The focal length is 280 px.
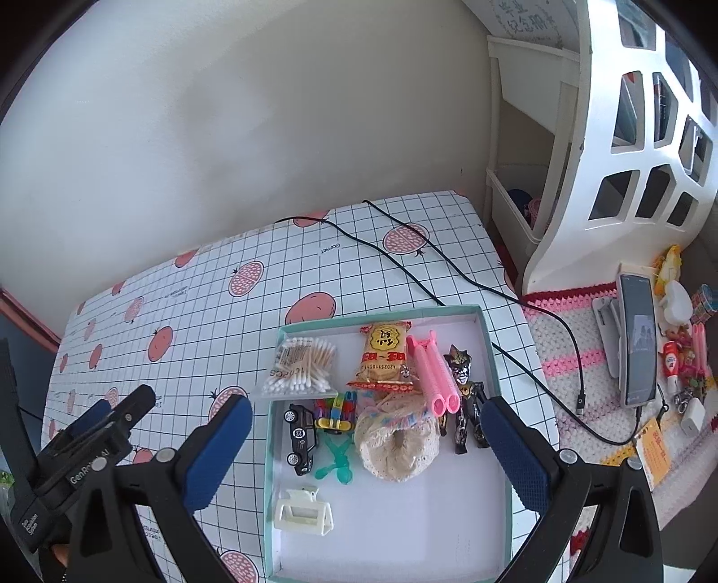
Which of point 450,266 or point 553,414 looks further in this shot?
point 450,266

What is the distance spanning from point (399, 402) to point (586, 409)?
0.743ft

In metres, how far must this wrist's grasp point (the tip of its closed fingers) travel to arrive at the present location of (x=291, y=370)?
0.145

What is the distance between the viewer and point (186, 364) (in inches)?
13.65

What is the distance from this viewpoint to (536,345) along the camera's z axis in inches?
10.99

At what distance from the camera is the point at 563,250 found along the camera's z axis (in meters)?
0.240

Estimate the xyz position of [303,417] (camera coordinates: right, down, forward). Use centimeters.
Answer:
(-5.9, 9.8, 25.1)

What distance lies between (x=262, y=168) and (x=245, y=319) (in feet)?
0.959

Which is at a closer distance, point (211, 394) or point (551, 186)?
point (551, 186)

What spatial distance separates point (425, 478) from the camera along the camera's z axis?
225mm

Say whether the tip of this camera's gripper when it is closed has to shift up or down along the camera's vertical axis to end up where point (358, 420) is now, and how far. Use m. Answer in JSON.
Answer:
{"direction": "down", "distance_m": 0.058}

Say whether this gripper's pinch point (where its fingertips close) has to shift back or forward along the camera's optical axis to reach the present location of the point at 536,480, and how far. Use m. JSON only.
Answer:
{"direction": "back", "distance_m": 0.070}

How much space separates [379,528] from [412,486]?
54 mm

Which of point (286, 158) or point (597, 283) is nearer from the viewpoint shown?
point (597, 283)

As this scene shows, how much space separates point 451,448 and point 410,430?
0.051 meters

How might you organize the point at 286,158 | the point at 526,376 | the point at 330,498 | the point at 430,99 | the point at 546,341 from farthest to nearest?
the point at 286,158 > the point at 430,99 > the point at 546,341 > the point at 526,376 > the point at 330,498

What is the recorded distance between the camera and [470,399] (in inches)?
9.02

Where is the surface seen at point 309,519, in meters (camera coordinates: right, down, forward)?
(-0.050, 0.188, 0.201)

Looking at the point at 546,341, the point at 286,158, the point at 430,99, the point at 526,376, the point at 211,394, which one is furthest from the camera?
the point at 286,158

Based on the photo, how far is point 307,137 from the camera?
0.401 m

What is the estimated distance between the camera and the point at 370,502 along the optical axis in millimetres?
222

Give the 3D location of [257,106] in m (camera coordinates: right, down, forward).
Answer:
(-0.176, -0.347, 0.334)

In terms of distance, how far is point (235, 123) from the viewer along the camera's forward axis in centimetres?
35.0

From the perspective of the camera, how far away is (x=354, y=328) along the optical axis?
0.312 m

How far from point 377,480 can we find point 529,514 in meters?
0.163

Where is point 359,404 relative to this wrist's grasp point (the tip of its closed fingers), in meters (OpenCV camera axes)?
(-0.006, 0.047, 0.124)

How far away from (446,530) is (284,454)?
183 millimetres
